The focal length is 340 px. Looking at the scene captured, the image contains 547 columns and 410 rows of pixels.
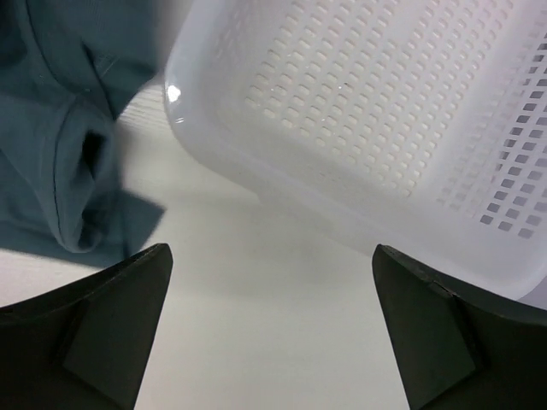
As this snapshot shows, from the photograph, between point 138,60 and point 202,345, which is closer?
point 138,60

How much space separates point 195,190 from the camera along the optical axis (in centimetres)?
25.4

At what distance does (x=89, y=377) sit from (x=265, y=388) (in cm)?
26.0

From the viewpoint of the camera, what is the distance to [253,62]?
0.803 ft

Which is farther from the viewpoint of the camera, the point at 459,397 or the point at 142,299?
the point at 142,299

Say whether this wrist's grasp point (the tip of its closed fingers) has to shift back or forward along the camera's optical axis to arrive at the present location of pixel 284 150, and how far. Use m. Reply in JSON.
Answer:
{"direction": "forward", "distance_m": 0.116}

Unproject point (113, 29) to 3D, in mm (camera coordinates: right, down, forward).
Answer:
(-98, -108, 207)

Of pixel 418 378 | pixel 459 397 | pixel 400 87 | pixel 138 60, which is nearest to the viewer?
pixel 459 397

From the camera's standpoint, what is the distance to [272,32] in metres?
0.244

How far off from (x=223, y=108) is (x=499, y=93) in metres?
0.252

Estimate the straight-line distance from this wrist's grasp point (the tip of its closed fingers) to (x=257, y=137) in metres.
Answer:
0.130

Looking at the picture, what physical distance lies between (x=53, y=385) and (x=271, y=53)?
9.28 inches

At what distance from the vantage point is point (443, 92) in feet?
0.953

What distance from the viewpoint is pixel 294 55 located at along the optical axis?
0.252 metres

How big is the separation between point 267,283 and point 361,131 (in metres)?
0.149

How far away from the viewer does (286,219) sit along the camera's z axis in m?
0.278

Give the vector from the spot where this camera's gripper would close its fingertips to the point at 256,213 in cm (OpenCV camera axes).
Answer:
(-1.1, -1.3, 12.1)

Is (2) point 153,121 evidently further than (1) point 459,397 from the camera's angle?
Yes

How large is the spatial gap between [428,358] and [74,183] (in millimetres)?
207

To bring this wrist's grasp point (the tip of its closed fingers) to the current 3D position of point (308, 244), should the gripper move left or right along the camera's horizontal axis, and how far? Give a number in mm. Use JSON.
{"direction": "right", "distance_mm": 33}

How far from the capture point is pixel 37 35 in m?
0.202

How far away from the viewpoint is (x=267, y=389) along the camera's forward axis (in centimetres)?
30.9

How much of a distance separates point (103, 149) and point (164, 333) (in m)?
0.152

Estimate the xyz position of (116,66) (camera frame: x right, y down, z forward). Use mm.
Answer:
(-99, -88, 215)

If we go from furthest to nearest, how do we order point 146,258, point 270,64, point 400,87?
1. point 400,87
2. point 270,64
3. point 146,258

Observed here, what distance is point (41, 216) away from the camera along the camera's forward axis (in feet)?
0.718

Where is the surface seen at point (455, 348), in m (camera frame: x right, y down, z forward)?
(0.045, 0.035, 0.080)
